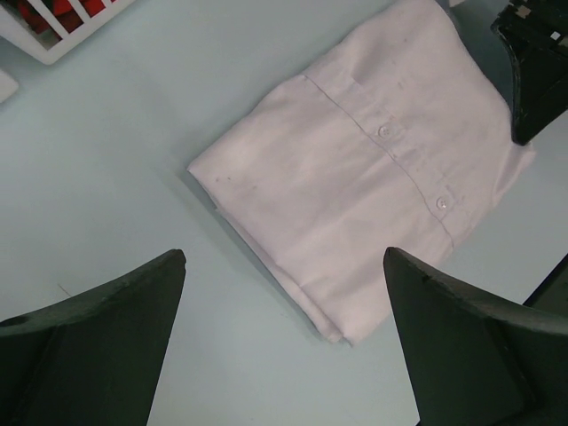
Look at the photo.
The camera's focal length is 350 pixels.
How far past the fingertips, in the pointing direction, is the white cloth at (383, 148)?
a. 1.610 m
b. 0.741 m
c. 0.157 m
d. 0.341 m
c. 0.157 m
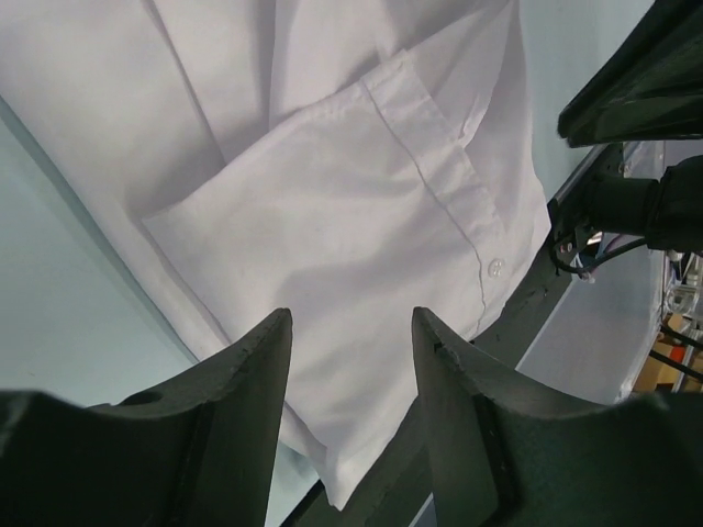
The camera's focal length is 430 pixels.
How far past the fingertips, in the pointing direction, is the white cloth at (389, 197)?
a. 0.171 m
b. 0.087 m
b. 0.087 m
